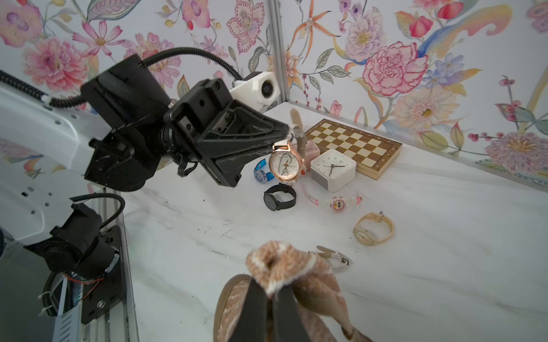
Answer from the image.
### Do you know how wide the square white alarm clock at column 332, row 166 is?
94 millimetres.

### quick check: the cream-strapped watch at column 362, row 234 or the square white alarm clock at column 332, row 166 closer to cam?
The cream-strapped watch.

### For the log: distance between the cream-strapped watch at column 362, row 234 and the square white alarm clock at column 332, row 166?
163 millimetres.

